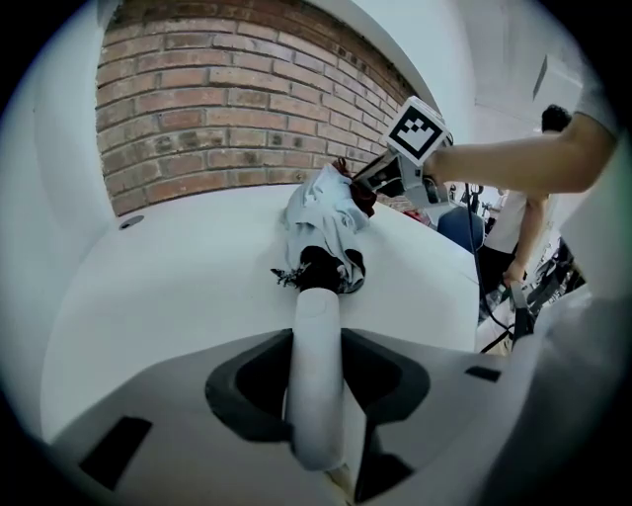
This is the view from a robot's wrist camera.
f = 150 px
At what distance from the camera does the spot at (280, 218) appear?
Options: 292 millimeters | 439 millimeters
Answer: 292 millimeters
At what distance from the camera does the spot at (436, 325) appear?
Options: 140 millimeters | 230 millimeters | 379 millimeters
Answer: 140 millimeters
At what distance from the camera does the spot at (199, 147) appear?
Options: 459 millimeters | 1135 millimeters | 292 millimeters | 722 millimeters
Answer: 292 millimeters
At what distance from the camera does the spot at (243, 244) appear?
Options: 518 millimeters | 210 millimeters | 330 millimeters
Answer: 210 millimeters
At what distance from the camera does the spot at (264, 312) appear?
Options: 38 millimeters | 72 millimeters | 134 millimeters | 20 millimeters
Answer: 134 millimeters
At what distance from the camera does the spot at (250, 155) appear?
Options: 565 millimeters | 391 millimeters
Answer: 391 millimeters
